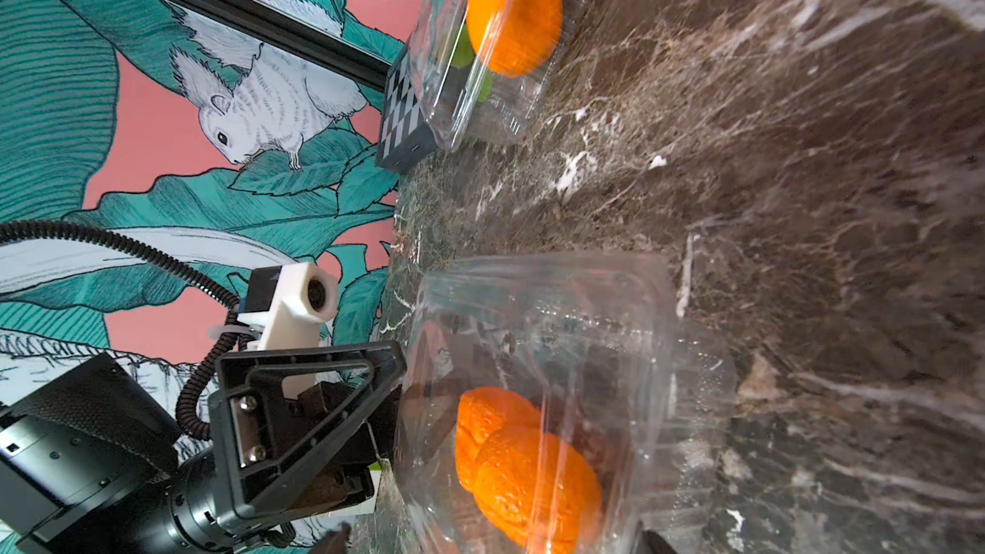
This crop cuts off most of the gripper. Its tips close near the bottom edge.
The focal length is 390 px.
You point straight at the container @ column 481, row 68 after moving 5 millimeters left and 112 millimeters up.
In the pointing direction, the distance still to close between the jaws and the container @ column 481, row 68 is 210 millimeters.
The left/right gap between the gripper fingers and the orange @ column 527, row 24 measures 23 millimeters right.
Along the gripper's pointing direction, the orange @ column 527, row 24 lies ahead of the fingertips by 221 millimeters.
